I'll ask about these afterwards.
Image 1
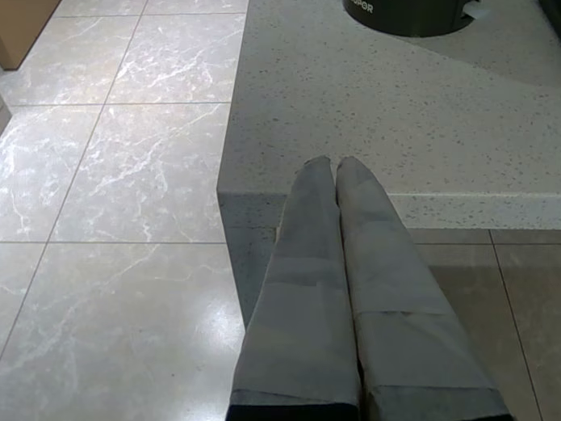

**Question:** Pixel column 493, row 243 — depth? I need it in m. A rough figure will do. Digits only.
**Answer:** 1.4

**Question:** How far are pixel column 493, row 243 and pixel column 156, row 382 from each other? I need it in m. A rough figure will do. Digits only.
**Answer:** 0.9

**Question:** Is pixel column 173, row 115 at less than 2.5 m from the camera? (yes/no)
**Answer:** yes

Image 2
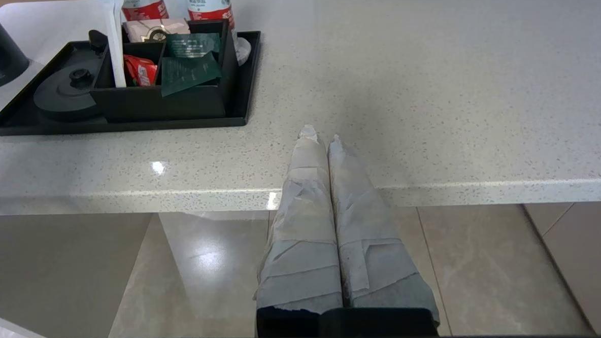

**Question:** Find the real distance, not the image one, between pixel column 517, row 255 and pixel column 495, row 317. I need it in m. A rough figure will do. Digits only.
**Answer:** 0.3

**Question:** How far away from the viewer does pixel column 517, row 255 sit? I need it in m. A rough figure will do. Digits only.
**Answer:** 1.2

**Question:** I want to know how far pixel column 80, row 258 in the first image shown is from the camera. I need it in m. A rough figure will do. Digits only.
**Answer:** 1.4

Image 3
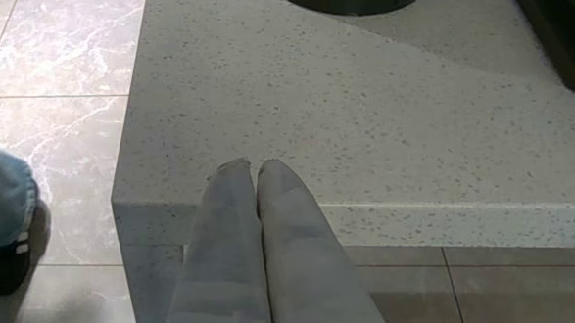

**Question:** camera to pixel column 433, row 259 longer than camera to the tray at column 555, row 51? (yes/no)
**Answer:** yes

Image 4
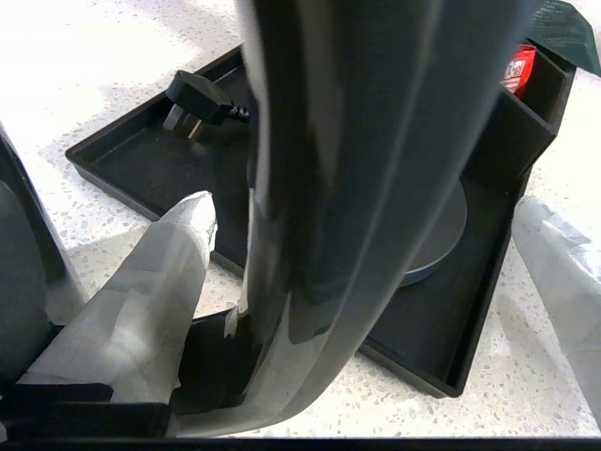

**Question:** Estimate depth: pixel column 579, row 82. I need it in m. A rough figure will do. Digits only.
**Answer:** 0.4

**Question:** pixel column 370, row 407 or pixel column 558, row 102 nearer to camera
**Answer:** pixel column 370, row 407

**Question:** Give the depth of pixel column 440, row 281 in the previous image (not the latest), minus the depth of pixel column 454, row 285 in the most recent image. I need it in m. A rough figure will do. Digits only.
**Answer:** 1.2

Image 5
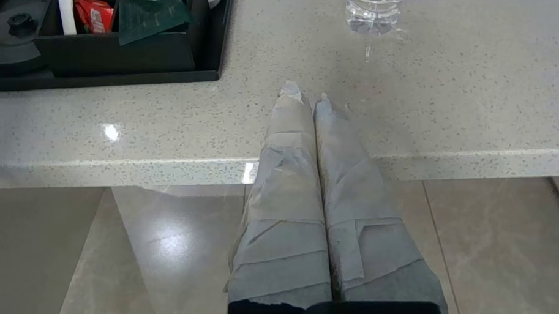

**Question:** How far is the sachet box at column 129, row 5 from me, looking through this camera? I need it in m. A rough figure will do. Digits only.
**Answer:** 0.4

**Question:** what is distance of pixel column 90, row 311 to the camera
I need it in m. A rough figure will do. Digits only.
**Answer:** 1.2

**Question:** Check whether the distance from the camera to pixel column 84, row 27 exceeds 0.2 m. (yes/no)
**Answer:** yes

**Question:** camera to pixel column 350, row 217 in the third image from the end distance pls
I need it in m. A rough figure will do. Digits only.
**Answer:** 0.4

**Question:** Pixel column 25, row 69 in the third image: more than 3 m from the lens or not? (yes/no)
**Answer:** no

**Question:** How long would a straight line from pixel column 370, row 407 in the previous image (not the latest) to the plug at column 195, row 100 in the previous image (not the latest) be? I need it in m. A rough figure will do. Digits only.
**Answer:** 0.2

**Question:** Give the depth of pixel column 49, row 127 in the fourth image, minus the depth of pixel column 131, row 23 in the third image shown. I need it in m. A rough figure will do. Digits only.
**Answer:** -1.9

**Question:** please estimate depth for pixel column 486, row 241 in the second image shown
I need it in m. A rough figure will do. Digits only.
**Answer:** 1.3

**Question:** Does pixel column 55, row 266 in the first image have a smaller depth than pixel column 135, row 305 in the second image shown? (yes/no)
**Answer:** no

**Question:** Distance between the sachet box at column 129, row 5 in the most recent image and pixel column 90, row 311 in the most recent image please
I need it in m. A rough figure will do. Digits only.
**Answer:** 1.1

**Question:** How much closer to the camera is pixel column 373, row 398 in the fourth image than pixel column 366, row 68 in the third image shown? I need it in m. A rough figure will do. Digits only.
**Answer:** 0.3

